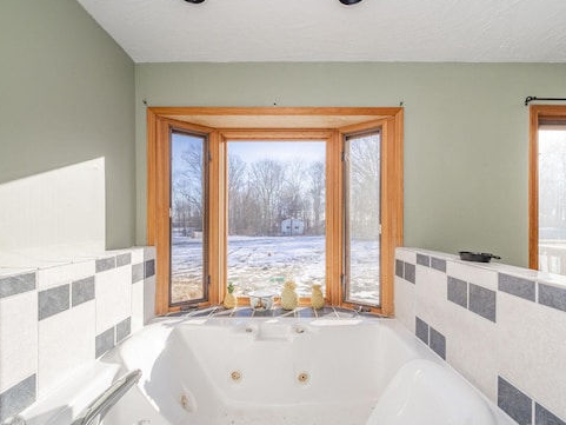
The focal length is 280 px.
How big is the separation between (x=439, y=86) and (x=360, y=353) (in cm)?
160

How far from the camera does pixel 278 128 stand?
72.5 inches

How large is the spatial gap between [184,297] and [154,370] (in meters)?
0.56

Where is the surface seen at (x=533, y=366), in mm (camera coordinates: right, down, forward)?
(725, 449, 774)

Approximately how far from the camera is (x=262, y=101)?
5.45 ft

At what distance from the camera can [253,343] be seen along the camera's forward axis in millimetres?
1437

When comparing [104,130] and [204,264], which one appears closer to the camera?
[104,130]

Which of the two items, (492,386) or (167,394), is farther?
(167,394)

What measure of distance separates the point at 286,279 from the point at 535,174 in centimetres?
164

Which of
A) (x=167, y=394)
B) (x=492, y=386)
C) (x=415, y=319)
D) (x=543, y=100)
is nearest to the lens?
(x=492, y=386)

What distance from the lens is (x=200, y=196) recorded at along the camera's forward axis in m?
1.83

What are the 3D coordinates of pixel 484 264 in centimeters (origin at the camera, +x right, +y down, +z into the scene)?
(78, 20, 105)

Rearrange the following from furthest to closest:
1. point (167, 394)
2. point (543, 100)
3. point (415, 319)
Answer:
point (543, 100)
point (415, 319)
point (167, 394)

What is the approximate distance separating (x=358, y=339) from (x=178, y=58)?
6.17 feet

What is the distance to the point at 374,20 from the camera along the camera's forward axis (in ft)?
4.41

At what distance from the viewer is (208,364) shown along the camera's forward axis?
143 cm

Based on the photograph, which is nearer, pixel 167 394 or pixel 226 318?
pixel 167 394

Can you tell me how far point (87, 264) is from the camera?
110 cm

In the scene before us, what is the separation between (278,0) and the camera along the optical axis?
1.23 meters

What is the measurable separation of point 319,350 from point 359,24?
165cm

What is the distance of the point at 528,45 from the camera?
1516 millimetres

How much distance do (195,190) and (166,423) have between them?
125cm

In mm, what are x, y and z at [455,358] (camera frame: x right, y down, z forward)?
(699, 594, 1084)
